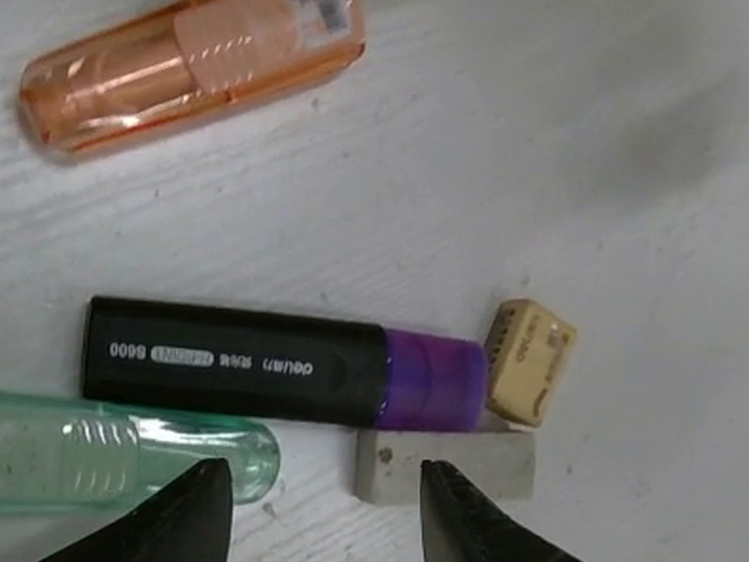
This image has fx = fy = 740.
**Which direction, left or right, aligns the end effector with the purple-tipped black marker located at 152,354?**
left

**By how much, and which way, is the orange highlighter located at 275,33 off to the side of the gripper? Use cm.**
1.1 cm left

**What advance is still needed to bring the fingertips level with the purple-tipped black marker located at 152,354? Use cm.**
3.2 cm

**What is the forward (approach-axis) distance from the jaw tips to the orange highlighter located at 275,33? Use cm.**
9.4 cm

